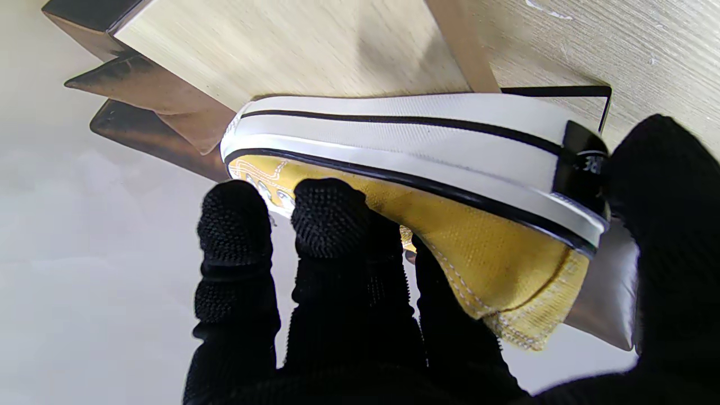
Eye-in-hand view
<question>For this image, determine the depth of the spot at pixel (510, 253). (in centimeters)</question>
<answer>Depth: 8.1 cm.</answer>
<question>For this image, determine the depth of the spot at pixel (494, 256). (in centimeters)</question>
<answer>Depth: 8.3 cm.</answer>
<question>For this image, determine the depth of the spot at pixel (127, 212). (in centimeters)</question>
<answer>Depth: 38.6 cm.</answer>
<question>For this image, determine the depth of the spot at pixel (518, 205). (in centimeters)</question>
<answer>Depth: 7.8 cm.</answer>
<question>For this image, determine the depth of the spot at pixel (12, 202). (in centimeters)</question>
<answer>Depth: 35.5 cm.</answer>
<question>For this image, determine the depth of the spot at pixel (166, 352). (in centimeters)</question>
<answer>Depth: 37.3 cm.</answer>
